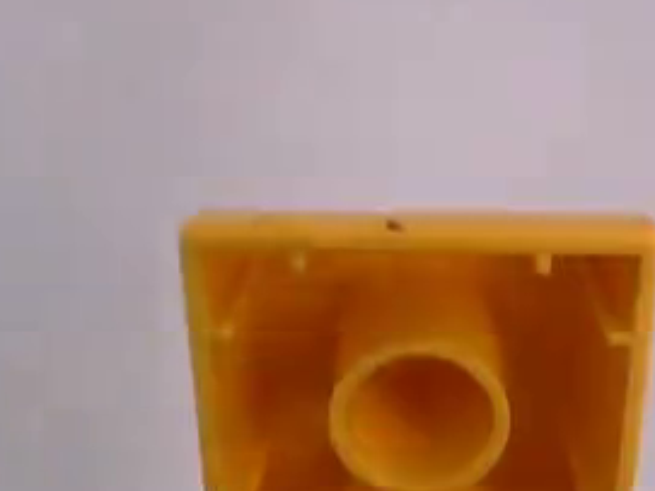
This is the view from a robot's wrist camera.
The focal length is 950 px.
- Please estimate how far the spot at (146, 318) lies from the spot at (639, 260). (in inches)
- About 10.4 in apart.
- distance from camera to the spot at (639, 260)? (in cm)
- Estimated at 6.7 cm.
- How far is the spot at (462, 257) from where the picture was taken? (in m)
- 0.077 m.
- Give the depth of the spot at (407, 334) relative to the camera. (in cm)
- Its depth is about 7.0 cm.
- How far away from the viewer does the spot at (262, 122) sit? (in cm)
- About 34.3 cm.
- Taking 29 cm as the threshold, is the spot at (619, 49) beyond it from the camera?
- Yes
